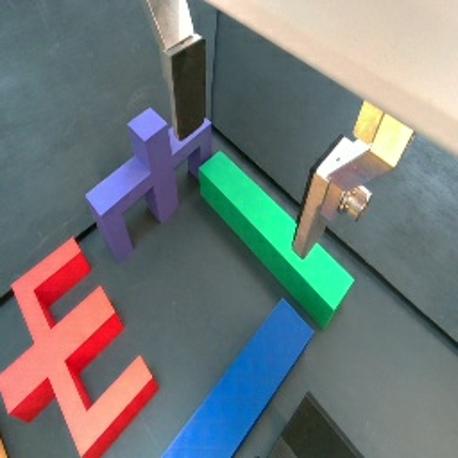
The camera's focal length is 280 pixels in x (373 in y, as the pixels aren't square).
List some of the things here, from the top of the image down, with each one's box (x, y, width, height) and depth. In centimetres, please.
- purple block: [86, 109, 125, 150]; 30.4 cm
- green rectangular block: [200, 152, 154, 175]; 27.8 cm
- blue rectangular block: [86, 157, 66, 59]; 29.6 cm
- red block: [0, 240, 157, 216]; 24.6 cm
- blue rectangular block: [163, 299, 150, 159]; 22.1 cm

